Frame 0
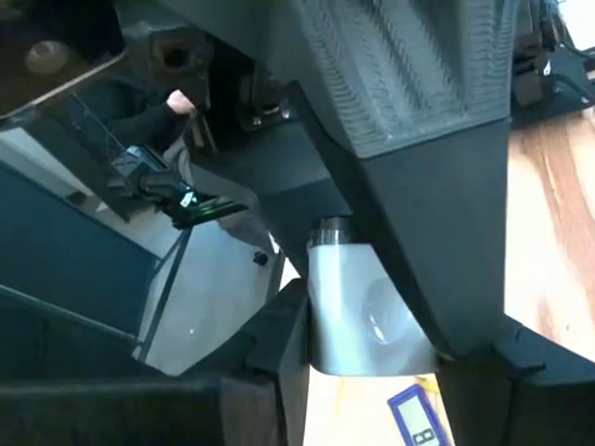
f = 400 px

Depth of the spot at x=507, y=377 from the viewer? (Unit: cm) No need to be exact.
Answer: 6 centimetres.
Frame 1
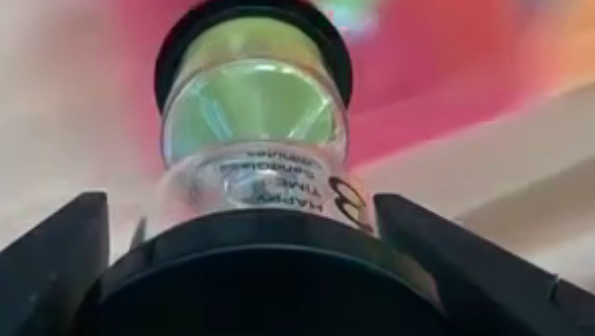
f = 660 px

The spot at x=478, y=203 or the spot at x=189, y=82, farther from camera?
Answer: The spot at x=478, y=203.
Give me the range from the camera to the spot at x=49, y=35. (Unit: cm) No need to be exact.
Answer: 30 centimetres.
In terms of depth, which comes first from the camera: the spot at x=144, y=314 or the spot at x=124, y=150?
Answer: The spot at x=144, y=314.
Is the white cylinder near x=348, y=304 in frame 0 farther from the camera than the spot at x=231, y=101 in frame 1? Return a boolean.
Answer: False
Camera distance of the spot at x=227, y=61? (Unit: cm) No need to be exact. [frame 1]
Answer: 13 centimetres.
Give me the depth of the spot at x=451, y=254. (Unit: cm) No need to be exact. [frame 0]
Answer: 6 centimetres.
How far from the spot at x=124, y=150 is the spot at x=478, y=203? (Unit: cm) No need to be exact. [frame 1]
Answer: 21 centimetres.
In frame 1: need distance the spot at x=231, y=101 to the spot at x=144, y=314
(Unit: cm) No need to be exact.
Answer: 6 centimetres.
